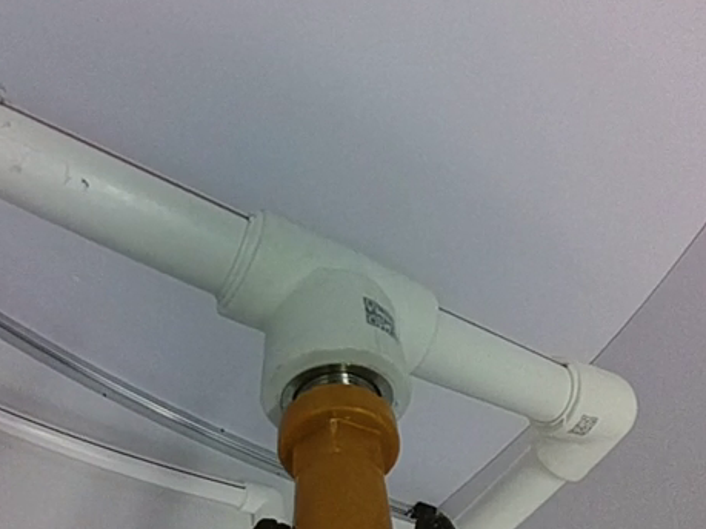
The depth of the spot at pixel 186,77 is 17 inches.
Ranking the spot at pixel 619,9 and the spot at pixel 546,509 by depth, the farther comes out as the spot at pixel 546,509.
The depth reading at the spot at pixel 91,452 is 18 inches.
